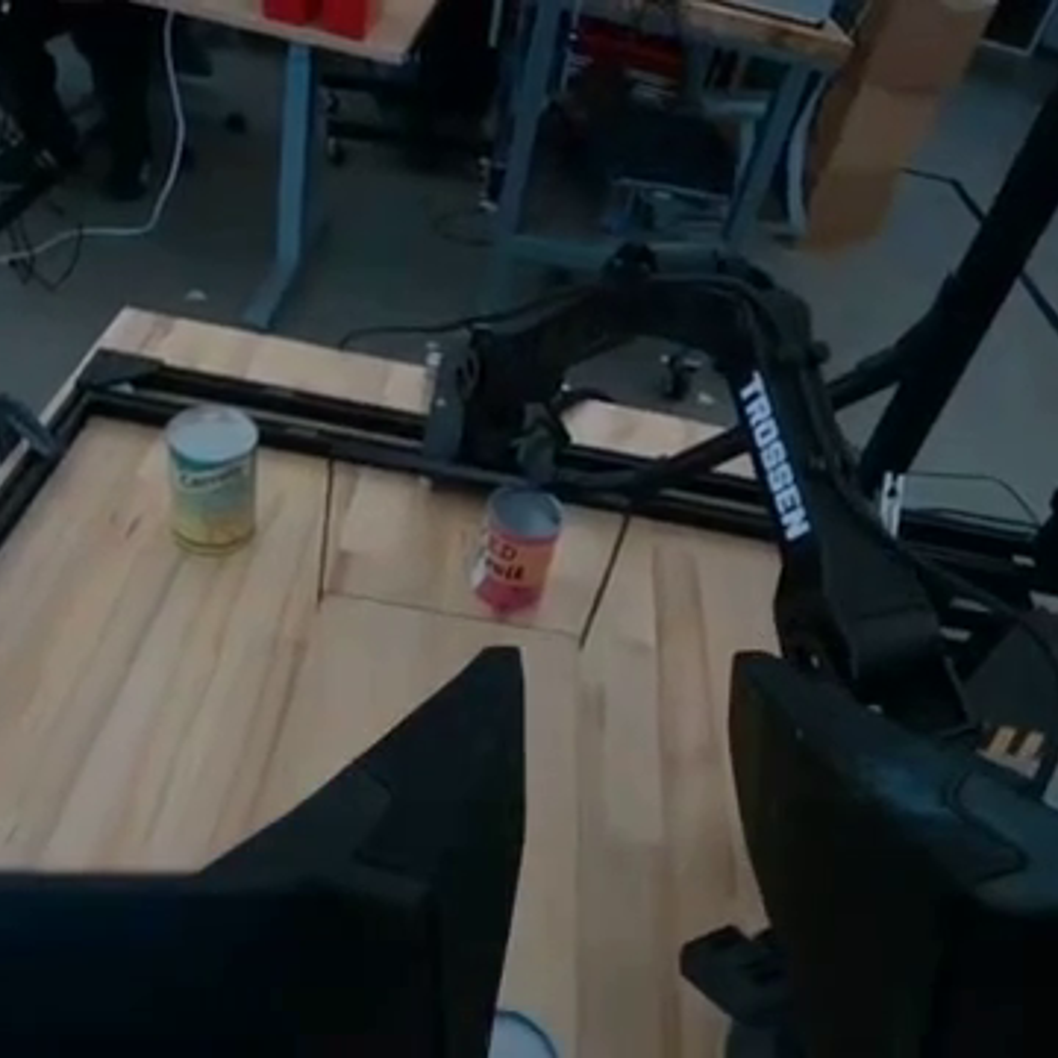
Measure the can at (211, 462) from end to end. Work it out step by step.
True span ≈ 11.6 cm
Opposite edges: (211, 407), (211, 551)
Span in the image = 551 − 407 = 144 px
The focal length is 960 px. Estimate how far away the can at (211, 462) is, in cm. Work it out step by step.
Distance = focal length × true span ÷ span in the image = 960 × 11.6 ÷ 144 = 77.3 cm
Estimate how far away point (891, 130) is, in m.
3.609
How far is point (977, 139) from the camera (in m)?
5.219
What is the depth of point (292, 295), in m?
2.804
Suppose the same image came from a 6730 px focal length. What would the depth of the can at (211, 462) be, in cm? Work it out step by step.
Distance = focal length × true span ÷ span in the image = 6730 × 11.6 ÷ 144 = 542.1 cm
